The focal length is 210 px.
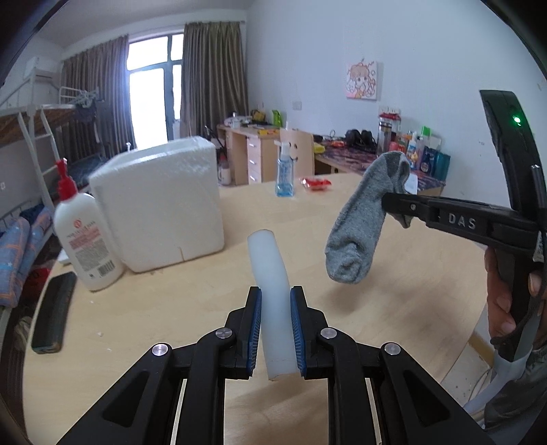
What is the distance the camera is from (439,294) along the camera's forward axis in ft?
0.791

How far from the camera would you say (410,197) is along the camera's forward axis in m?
0.151

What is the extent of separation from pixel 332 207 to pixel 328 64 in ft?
5.425

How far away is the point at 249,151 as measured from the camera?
1861mm

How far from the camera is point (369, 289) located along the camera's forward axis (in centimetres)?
26.1

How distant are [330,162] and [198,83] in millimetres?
3086

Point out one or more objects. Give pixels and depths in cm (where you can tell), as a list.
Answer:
- grey sock (362, 223): 18.1 cm
- white foam box (161, 202): 23.9 cm
- white lotion bottle (85, 240)
- blue pump bottle (284, 171): 47.4 cm
- wooden table (393, 308): 23.0 cm
- red packet (316, 184): 52.7 cm

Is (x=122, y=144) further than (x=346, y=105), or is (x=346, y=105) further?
(x=122, y=144)

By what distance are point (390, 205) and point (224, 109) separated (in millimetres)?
3662

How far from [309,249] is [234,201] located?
23.1cm

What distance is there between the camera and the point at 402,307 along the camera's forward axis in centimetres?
22.9

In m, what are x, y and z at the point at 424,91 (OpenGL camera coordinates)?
(0.842, 0.825, -0.727)

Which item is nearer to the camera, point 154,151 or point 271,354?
point 271,354

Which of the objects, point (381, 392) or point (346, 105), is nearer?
point (381, 392)

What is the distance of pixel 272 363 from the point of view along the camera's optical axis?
0.326 ft

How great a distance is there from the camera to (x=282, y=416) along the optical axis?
13.4 centimetres

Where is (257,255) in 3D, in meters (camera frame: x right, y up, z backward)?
(-0.012, -0.012, -0.148)

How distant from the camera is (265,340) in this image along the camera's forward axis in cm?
10.8
